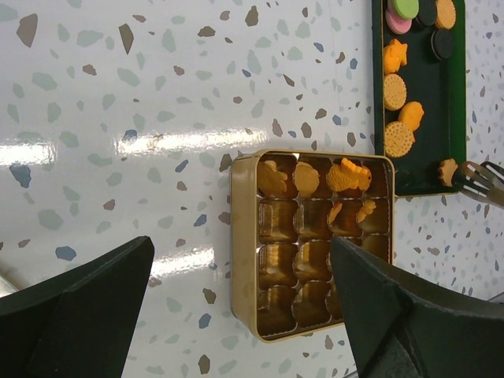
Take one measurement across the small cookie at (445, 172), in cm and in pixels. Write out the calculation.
True size ≈ 4.1 cm
Edges: (443, 183), (450, 158)
Apparent size = sqrt((450 - 443)^2 + (183 - 158)^2) = 26 px
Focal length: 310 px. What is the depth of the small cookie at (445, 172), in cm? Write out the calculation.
Distance = focal length * true size / apparent size = 310 * 4.1 / 26 = 48.9 cm
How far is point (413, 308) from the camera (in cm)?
7.3
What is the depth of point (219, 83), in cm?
31.7
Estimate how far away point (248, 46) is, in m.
0.331
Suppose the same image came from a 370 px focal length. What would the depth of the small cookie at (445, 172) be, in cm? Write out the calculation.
Distance = focal length * true size / apparent size = 370 * 4.1 / 26 = 58.3 cm
